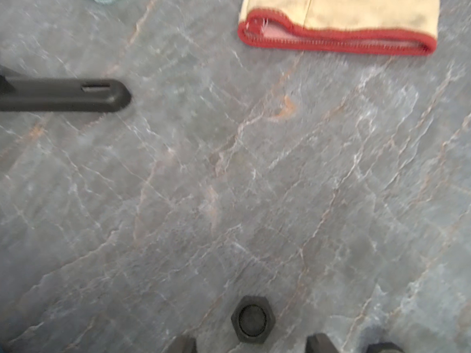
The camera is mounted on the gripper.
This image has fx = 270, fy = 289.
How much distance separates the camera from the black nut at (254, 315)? 15.1 centimetres
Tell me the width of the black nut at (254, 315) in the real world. 2.3 centimetres
